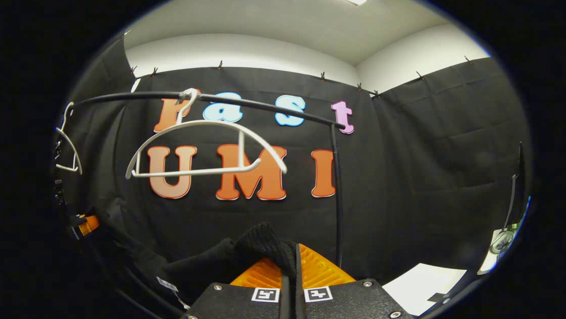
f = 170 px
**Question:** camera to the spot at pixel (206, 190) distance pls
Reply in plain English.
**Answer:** Depth: 80.8cm.

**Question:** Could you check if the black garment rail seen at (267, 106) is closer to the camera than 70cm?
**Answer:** Yes

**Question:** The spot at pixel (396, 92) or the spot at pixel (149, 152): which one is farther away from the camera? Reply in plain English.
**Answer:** The spot at pixel (396, 92) is farther.

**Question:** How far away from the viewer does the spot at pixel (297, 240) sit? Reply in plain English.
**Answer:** It's about 84.0cm away.

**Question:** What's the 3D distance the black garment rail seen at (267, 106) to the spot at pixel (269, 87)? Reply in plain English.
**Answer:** I'd say 76.5cm.

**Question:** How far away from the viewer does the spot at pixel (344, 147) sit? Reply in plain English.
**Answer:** It's about 106.6cm away.

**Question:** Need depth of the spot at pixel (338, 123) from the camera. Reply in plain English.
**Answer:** 49.4cm or so.

